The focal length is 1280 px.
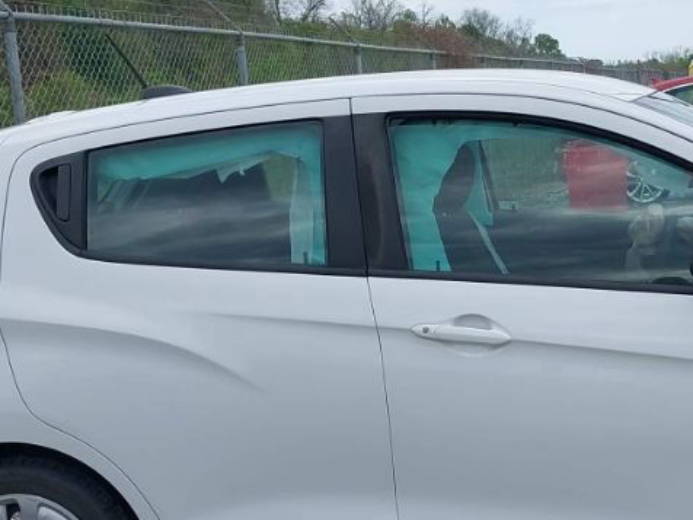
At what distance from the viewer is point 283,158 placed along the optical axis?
12.5 ft

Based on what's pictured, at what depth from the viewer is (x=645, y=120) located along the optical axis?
355 cm

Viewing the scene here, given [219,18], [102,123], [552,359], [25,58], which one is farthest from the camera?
[219,18]

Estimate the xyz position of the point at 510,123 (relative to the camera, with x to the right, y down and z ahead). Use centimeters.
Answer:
(47, -40, 368)

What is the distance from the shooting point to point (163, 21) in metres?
13.0

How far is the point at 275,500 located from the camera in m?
3.69

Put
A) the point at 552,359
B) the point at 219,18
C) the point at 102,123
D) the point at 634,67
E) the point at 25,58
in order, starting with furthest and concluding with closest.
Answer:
the point at 634,67 → the point at 219,18 → the point at 25,58 → the point at 102,123 → the point at 552,359

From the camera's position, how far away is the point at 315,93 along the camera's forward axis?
3.84 metres

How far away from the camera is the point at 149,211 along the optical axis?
388cm

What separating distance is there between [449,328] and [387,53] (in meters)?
11.5

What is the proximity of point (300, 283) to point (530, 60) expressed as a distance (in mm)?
14535

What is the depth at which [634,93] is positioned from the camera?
12.8 ft

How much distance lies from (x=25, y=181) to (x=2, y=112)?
4.01m

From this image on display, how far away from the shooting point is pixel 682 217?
350 cm

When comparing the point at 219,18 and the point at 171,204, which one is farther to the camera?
the point at 219,18

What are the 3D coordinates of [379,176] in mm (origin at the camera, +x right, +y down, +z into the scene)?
(96, -239, 3696)

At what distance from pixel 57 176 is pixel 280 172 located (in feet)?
2.24

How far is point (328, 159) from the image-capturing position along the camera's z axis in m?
3.75

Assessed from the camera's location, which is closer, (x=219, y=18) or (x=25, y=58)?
(x=25, y=58)

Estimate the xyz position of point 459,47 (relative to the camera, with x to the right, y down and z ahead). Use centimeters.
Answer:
(161, -305, 1824)

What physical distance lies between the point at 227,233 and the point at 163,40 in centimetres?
641

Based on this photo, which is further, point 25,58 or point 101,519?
point 25,58

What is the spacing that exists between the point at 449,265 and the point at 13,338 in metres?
1.27
